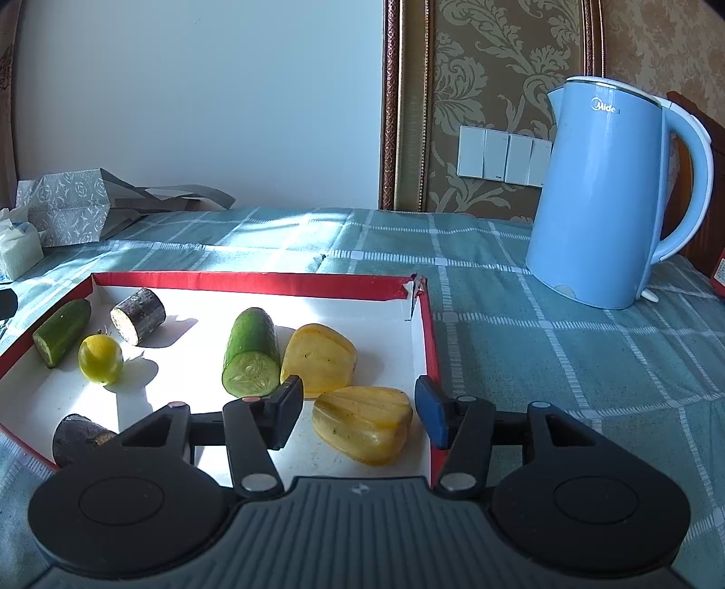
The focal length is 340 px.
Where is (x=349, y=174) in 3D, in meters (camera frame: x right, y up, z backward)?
(-0.018, 0.240, -0.606)

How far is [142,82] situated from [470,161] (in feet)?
2.453

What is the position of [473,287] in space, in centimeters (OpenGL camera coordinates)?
(11.0, 1.4, -31.4)

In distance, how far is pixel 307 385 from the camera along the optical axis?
0.184 metres

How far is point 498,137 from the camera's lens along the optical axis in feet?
1.613

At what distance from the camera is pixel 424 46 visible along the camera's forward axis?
0.429 metres

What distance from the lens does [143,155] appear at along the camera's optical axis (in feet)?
2.079

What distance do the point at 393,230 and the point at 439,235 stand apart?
62mm

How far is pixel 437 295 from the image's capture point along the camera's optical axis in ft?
0.981

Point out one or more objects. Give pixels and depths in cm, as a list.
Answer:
- teal checked cloth (521, 326): 26.1 cm
- blue kettle (607, 200): 25.1 cm
- shallow red-edged tray (254, 281): 26.0 cm
- small lime (100, 359): 17.1 cm
- dark sugarcane stub (138, 315): 21.2 cm
- yellow jackfruit pod (319, 358): 18.8 cm

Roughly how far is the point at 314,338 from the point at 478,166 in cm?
47.5

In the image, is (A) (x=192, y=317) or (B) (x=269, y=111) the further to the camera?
(B) (x=269, y=111)

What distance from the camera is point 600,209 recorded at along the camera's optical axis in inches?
10.18

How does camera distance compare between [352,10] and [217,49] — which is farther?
[217,49]

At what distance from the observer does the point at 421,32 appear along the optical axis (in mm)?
415

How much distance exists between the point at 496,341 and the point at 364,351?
10.3 cm

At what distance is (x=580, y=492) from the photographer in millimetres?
46

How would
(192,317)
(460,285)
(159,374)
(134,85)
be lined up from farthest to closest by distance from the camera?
1. (134,85)
2. (460,285)
3. (192,317)
4. (159,374)
